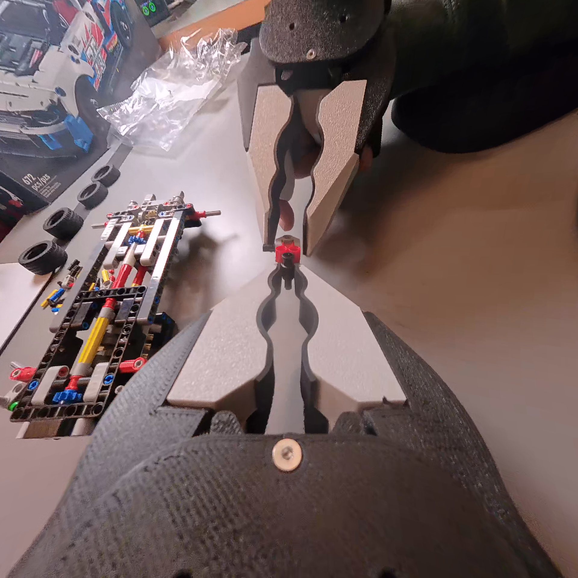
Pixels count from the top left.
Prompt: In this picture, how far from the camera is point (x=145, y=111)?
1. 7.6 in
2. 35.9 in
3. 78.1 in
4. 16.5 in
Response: 4. 16.5 in

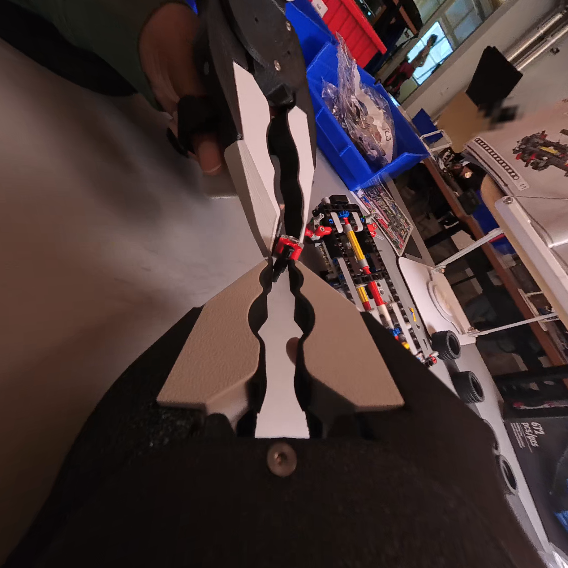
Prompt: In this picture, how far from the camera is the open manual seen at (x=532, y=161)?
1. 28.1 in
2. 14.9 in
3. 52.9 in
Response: 2. 14.9 in

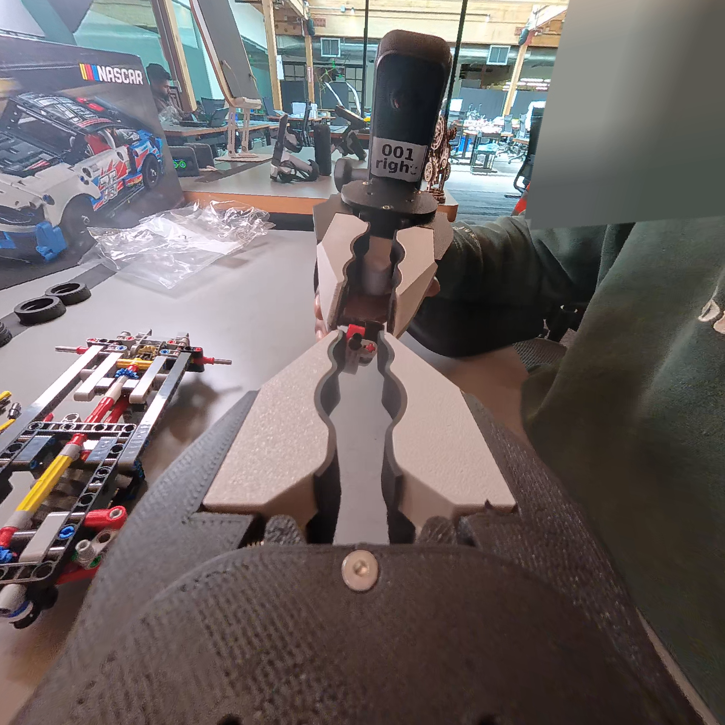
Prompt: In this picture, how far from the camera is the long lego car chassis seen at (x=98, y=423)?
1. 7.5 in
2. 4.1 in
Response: 1. 7.5 in

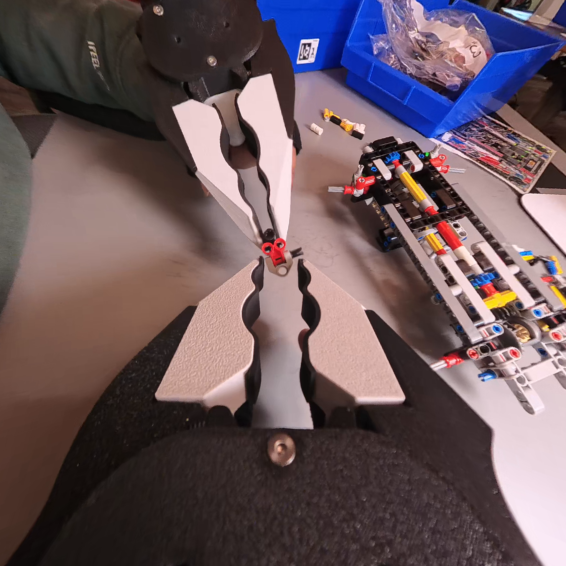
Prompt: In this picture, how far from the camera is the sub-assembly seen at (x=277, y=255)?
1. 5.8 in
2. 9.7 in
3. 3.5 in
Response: 1. 5.8 in

